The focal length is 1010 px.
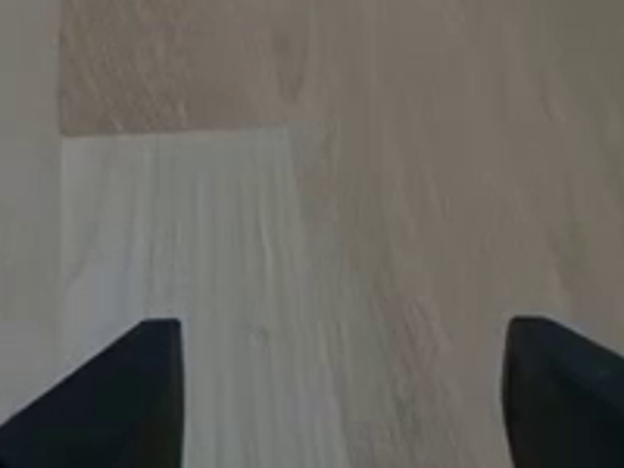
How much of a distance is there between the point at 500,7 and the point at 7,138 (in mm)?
111

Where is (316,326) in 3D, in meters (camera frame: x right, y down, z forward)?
(0.000, 0.015, 0.172)

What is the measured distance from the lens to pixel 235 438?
0.519ft

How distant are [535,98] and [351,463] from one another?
3.58 inches

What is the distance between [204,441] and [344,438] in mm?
22

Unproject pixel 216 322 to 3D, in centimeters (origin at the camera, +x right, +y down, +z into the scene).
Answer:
(-1.6, 1.5, 17.0)

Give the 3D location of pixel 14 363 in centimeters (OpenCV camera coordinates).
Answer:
(-4.8, 2.1, 16.0)

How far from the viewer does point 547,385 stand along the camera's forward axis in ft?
0.313

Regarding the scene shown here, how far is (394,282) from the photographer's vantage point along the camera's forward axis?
18.0cm

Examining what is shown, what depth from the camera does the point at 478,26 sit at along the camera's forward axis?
0.728ft

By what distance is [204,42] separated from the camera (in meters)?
0.209

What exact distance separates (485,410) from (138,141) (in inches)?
3.13

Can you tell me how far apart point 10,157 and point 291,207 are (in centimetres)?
5.3

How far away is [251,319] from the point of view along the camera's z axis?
171mm

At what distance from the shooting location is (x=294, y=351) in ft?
0.555

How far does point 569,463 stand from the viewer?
92 millimetres

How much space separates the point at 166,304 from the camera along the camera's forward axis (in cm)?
17.1
